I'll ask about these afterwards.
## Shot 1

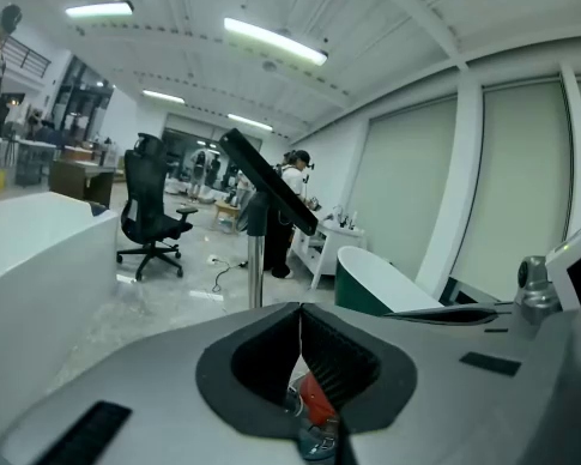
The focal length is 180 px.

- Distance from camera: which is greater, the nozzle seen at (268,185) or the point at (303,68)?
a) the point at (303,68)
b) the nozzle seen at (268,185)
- a
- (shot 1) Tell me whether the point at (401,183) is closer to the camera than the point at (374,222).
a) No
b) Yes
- b
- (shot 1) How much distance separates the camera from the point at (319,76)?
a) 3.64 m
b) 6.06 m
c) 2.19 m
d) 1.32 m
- c
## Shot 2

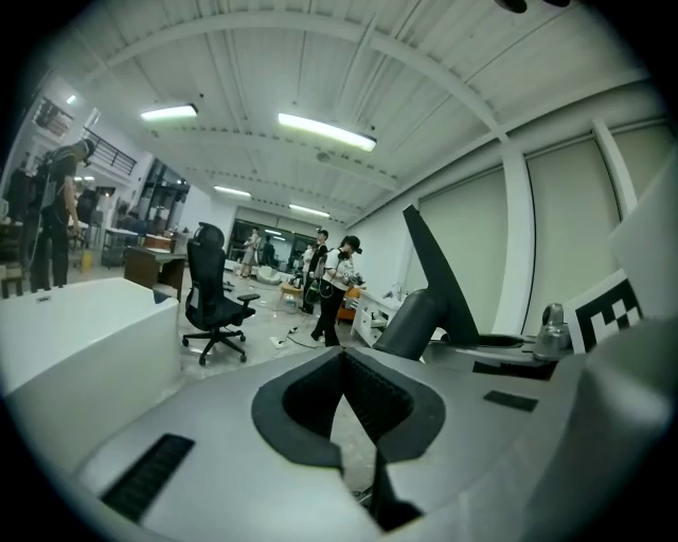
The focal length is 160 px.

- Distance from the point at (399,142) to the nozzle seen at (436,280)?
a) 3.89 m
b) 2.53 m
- b
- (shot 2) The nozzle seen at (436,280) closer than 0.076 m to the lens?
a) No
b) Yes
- a
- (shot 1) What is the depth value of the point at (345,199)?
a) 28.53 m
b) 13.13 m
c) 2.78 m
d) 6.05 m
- c
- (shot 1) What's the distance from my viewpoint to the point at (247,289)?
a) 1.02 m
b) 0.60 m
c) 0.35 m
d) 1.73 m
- d
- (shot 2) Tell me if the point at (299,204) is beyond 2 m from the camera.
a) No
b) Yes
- b
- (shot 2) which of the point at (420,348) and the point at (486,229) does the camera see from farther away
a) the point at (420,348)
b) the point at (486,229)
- b
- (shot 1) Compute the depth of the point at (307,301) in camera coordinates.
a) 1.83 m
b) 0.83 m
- a
